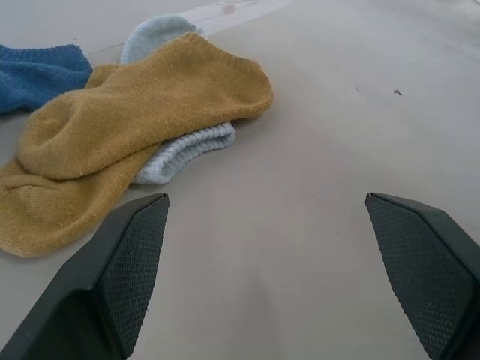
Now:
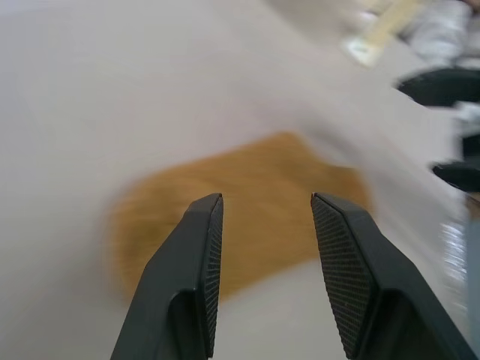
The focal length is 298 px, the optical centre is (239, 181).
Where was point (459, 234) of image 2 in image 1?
out of view
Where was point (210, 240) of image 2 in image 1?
on the gripper
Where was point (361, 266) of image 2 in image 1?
on the gripper
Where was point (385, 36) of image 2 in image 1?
out of view
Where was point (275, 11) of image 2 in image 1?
out of view
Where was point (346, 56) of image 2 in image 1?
out of view
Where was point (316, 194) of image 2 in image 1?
on the gripper
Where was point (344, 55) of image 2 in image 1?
out of view
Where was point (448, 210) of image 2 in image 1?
out of view
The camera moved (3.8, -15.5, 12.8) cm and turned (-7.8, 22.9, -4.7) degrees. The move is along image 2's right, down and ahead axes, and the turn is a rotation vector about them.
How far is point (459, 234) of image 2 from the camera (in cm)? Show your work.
Match in image 1: out of view, so can't triangulate
Estimated depth ≈ 26.5 cm
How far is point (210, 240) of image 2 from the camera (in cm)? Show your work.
Match in image 1: it moves with the camera, so can't triangulate
Estimated depth ≈ 7.0 cm
